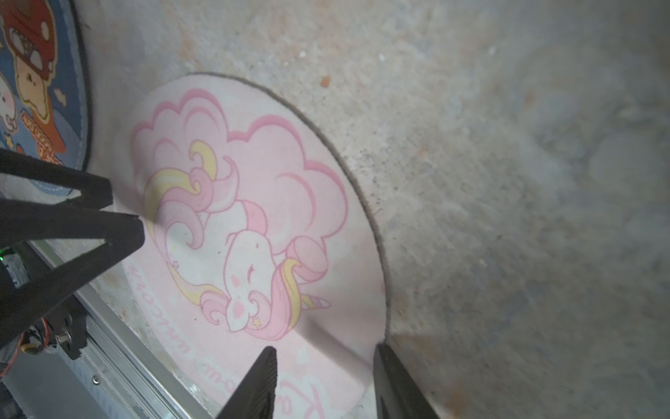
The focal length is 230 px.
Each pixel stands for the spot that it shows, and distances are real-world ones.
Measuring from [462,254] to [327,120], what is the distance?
6.2cm

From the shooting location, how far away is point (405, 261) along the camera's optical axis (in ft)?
0.274

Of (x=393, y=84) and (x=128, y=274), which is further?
(x=128, y=274)

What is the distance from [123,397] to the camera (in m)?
0.225

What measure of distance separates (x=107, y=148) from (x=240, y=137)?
11.1cm

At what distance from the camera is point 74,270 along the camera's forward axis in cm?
11.9

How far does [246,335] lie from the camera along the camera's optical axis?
0.429ft

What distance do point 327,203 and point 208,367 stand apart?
0.141 meters

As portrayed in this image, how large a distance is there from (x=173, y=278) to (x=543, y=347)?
0.181 metres

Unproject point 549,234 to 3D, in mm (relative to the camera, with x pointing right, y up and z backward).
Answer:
(61, -4, -64)

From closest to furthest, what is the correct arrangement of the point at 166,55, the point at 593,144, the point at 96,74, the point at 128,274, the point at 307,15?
the point at 593,144 → the point at 307,15 → the point at 166,55 → the point at 96,74 → the point at 128,274

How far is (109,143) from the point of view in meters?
0.145

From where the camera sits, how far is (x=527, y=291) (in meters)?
0.070

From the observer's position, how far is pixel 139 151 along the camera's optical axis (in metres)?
0.134

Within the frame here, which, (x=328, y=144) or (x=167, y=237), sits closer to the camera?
(x=328, y=144)

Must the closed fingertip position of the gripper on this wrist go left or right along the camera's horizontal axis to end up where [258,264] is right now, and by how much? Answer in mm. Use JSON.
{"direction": "left", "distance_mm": 34}

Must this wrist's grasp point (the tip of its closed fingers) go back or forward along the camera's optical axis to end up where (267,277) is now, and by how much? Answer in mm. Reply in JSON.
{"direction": "forward", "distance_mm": 19}

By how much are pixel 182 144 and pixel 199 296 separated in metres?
0.082

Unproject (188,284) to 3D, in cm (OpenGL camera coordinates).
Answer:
(-8.4, -3.7, -14.3)

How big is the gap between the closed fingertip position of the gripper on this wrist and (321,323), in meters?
0.013

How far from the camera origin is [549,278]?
0.219 ft

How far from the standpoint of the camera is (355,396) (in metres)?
0.108

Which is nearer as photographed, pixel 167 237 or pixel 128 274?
pixel 167 237

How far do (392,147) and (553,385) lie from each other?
8.5 centimetres

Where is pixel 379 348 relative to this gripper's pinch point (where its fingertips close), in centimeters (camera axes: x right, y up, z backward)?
(1.9, 0.5, 0.6)

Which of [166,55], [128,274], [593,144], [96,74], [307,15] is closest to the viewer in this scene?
[593,144]

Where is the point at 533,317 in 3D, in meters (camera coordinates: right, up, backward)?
(0.062, -0.028, -0.071)
